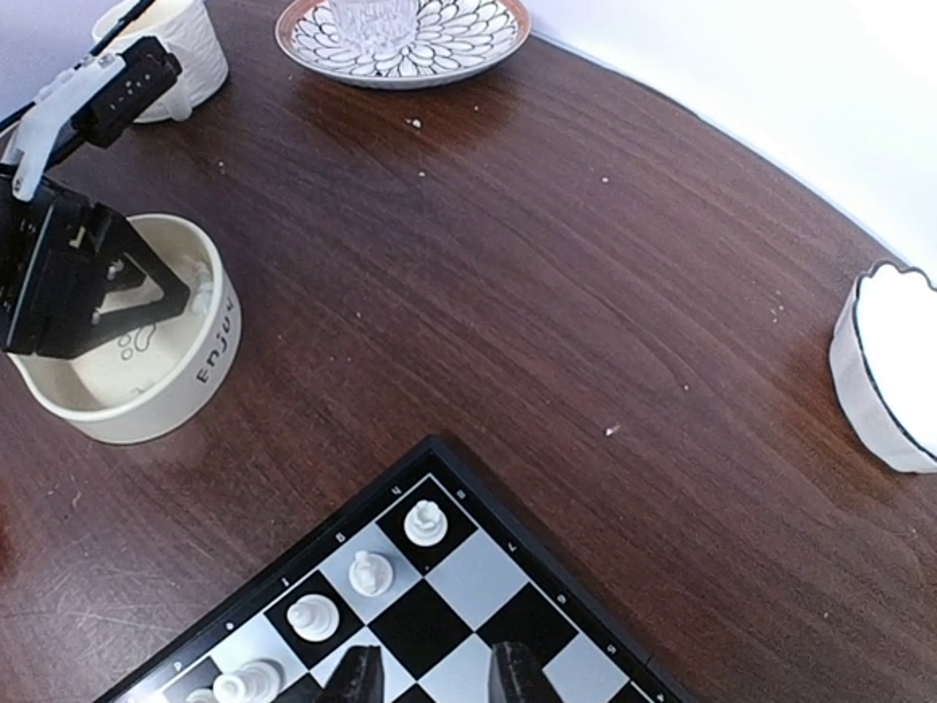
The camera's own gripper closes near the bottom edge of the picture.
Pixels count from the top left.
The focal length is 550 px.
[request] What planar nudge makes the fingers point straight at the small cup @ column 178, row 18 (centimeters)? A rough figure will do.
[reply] left by 19 cm / up by 20 cm
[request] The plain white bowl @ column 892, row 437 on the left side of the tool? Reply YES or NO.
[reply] NO
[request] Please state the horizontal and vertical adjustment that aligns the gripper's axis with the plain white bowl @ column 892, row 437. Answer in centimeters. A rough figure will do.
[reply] right by 25 cm / down by 3 cm
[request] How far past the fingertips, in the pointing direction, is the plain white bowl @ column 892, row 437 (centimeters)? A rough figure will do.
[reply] about 13 cm
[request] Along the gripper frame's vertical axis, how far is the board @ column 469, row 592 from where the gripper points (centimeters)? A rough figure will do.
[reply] down by 8 cm
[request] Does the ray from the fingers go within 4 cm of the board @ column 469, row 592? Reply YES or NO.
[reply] NO
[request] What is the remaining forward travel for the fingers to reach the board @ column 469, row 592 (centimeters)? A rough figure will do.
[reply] about 10 cm
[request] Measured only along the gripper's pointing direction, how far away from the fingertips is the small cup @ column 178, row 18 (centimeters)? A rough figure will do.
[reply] about 33 cm
